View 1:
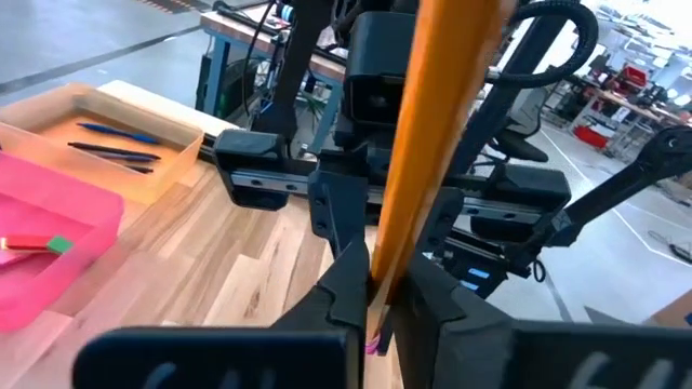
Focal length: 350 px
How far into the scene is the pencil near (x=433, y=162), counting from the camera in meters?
It's about 0.058 m away.

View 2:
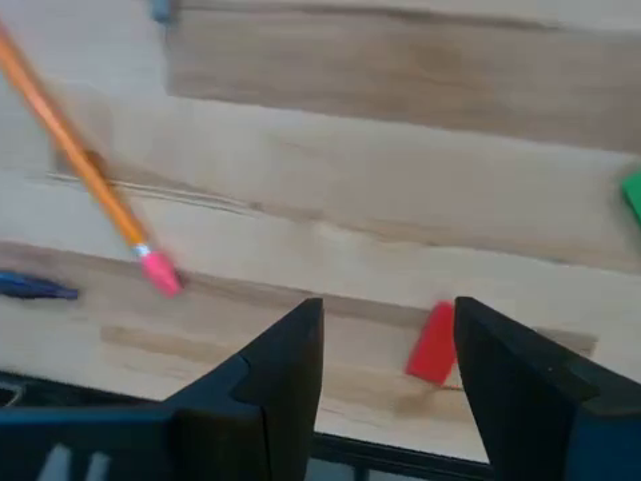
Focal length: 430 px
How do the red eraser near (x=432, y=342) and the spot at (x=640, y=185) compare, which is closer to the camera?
The closer one is the spot at (x=640, y=185).

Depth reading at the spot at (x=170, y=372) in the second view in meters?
Depth: 0.265 m.

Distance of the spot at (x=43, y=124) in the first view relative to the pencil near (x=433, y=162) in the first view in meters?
Estimated: 0.776 m.

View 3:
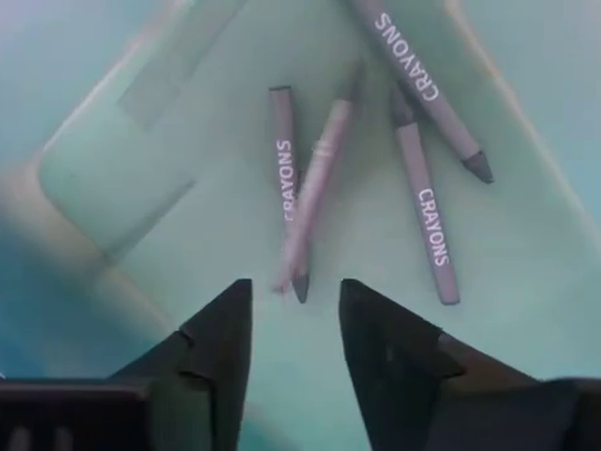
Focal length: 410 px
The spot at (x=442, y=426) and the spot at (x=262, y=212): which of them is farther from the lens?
Farther: the spot at (x=262, y=212)

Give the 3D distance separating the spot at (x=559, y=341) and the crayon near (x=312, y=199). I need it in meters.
Straight line: 0.126 m.

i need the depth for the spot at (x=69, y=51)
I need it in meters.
Close to 0.152 m.

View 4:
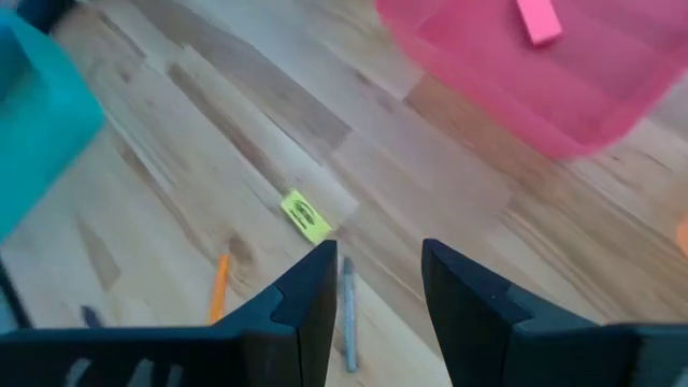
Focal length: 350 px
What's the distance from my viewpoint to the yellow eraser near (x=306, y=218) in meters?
Maybe 0.305 m.

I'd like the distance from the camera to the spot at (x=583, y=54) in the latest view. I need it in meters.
It's about 0.261 m away.

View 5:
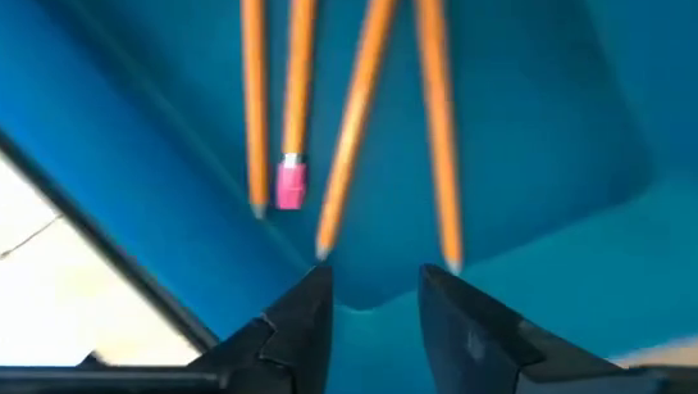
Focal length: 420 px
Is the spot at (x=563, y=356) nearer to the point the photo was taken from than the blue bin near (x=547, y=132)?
yes

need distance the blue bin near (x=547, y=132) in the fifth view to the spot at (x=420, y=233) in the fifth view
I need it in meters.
It's about 0.073 m.

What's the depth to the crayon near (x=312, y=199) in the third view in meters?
I'd say 0.166 m.

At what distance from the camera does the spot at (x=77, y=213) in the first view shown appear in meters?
Roughly 0.495 m from the viewpoint.

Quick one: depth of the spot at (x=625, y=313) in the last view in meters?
Around 0.160 m.

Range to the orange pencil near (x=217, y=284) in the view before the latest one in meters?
Roughly 0.326 m from the viewpoint.

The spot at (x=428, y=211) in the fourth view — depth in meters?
Maybe 0.278 m.

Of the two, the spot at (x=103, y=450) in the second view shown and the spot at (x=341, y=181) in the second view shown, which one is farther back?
It would be the spot at (x=341, y=181) in the second view shown.

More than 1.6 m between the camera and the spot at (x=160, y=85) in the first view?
yes

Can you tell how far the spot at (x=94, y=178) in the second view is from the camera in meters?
Roughly 0.223 m from the viewpoint.

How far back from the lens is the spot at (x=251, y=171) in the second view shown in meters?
Roughly 0.207 m.

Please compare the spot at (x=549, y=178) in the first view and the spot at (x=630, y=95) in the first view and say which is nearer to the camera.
The spot at (x=549, y=178) in the first view is the nearer one.

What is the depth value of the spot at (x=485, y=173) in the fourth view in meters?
I'd estimate 0.269 m.

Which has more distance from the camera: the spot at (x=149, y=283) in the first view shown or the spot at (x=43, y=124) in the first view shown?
My answer is the spot at (x=43, y=124) in the first view shown.

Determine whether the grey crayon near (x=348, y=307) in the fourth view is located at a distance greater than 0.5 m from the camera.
no

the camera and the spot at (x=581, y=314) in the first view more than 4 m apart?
no

